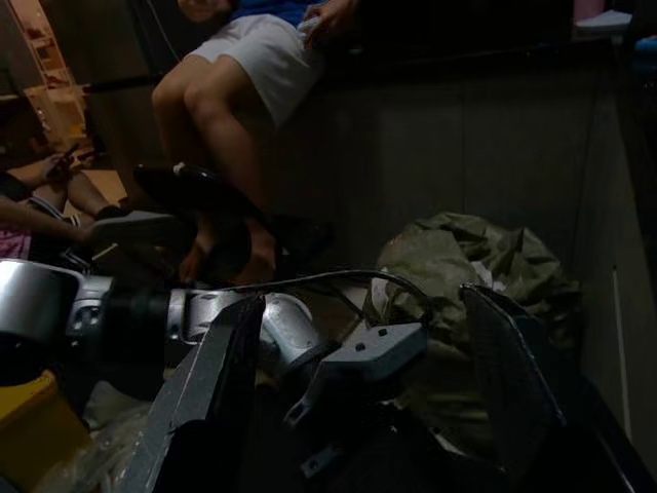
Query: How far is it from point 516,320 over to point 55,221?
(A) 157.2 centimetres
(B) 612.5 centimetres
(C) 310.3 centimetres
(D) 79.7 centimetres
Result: A
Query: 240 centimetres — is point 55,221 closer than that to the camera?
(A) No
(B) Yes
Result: B
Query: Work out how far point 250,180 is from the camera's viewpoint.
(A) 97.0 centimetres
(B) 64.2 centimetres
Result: A
